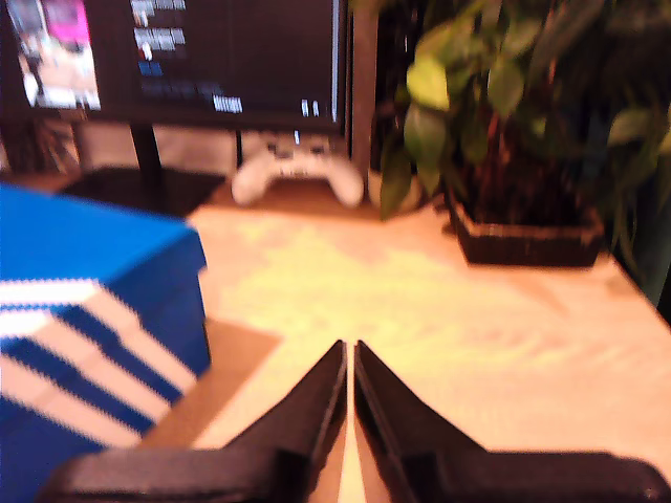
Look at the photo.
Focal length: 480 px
The white game controller @ <297, 169> appears at a camera distance of 58 centimeters.
Between point <362, 435> and the white game controller @ <297, 169>, the distance is 49 centimeters.
The depth of point <620, 300> is 40 centimeters.
Of point <620, 58> and point <549, 157>, the one nearer the lens is point <620, 58>.
Seen from the camera, point <222, 347> lies at a depth of 35 centimeters.
Measured from the camera, point <362, 435> is 11 centimeters away.
The scene depth at point <24, 209> is 30 centimeters.
